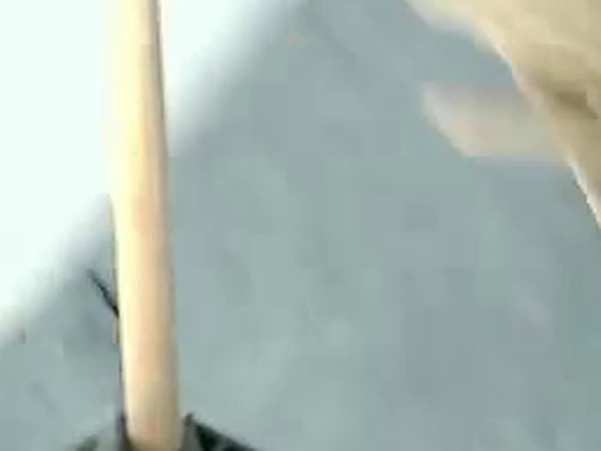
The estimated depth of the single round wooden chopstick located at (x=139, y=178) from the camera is 11.6 centimetres.
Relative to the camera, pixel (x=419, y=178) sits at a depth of 40.5 centimetres.
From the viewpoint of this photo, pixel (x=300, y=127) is 44.2 centimetres away.
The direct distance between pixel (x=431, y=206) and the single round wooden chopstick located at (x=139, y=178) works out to 29.2 centimetres.
